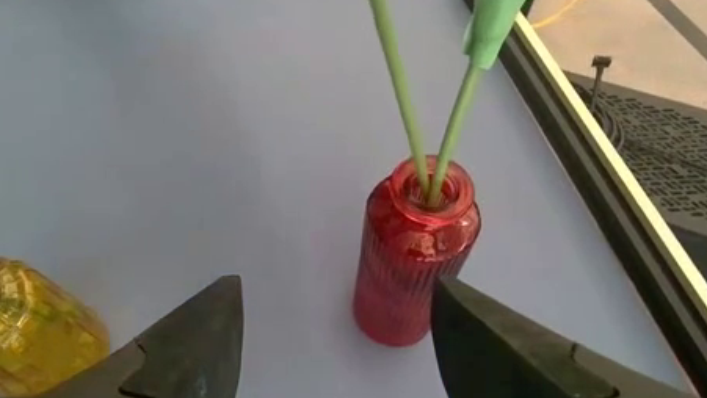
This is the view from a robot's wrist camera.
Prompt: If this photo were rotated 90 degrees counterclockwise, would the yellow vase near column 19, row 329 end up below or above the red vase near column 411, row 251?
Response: below

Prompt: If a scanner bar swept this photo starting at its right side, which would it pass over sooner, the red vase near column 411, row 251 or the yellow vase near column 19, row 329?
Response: the red vase

